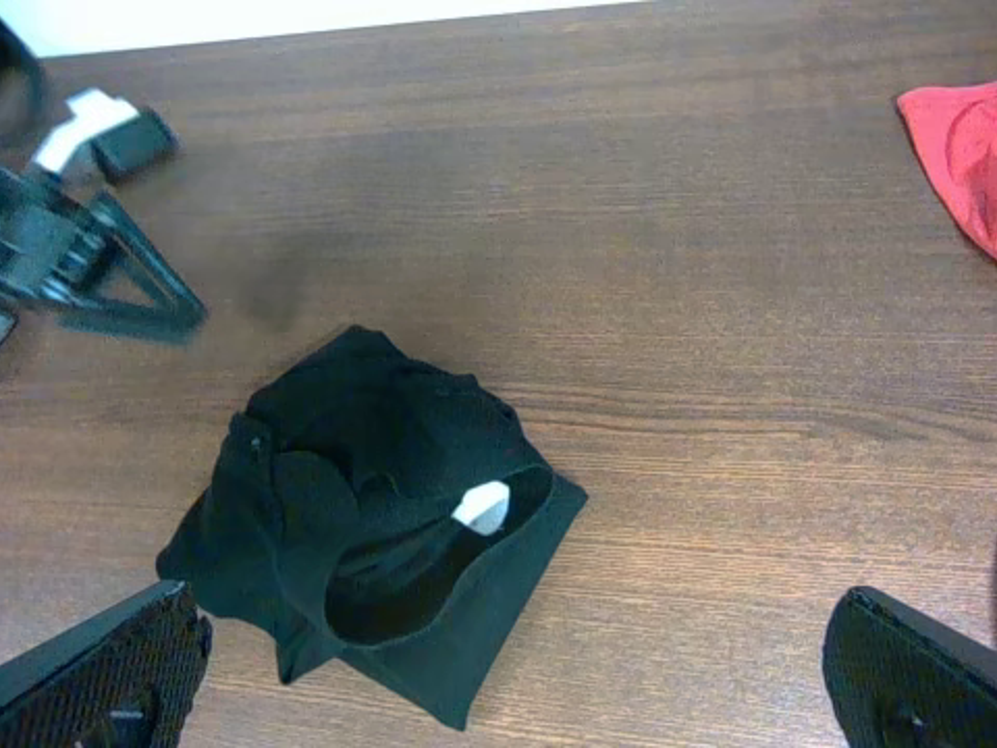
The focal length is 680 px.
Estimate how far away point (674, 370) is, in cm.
44.0
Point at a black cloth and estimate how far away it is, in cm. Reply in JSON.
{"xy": [322, 551], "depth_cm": 34.5}
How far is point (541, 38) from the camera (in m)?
0.609
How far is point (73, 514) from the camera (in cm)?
46.4
